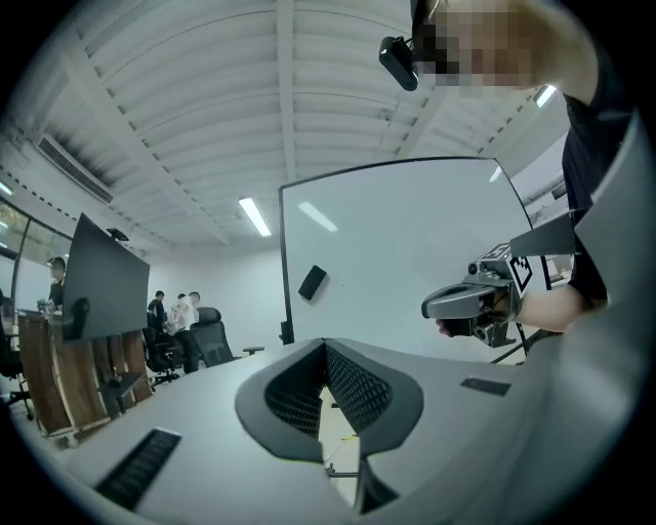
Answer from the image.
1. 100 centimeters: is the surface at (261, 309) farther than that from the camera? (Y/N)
Y
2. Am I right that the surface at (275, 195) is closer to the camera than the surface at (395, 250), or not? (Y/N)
N
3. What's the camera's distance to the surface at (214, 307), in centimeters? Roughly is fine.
310 centimeters.
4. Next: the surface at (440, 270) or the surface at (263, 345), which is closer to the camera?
The surface at (440, 270) is in front.
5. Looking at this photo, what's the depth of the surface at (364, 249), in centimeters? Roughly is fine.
It's 53 centimeters away.
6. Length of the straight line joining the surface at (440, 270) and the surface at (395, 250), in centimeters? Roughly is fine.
Just about 18 centimeters.
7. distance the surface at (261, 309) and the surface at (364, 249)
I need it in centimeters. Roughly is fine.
Best guess: 331 centimeters.
